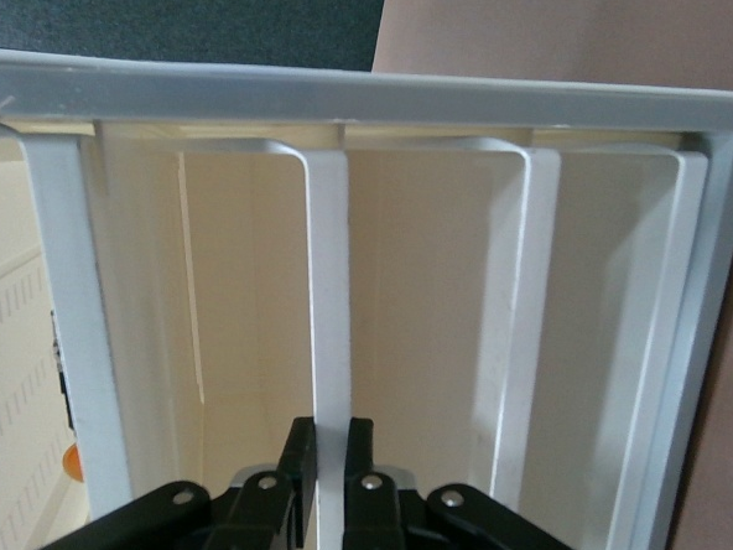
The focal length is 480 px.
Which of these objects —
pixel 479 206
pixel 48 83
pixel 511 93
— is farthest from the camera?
pixel 479 206

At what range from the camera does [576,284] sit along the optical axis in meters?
0.201

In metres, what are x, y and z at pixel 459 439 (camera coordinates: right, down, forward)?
(0.038, 0.066, 0.192)

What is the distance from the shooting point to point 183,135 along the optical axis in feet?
0.484

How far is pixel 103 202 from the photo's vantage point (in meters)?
0.126

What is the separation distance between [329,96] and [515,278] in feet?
0.268

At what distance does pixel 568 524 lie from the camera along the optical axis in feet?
0.741

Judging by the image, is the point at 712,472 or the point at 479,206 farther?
the point at 712,472

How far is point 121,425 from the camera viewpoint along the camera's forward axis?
13.3cm

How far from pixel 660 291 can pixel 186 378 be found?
0.243 m

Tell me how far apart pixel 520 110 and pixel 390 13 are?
0.440 meters

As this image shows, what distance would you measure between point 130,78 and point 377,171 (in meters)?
0.099

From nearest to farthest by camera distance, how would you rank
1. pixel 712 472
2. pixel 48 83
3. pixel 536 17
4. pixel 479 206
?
1. pixel 48 83
2. pixel 479 206
3. pixel 712 472
4. pixel 536 17

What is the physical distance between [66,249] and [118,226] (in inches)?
0.70

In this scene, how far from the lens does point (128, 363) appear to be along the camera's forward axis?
13.8 cm

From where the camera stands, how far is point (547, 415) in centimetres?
21.3

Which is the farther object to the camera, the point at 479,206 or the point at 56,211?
the point at 479,206

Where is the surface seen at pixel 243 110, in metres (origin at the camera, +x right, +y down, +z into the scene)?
(-0.030, -0.040, 0.117)

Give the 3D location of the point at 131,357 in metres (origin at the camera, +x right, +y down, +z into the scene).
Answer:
(-0.070, 0.025, 0.141)

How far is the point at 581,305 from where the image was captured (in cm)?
20.3

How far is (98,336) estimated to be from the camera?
125mm

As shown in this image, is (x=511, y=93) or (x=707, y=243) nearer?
(x=511, y=93)

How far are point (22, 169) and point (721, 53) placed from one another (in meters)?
0.368
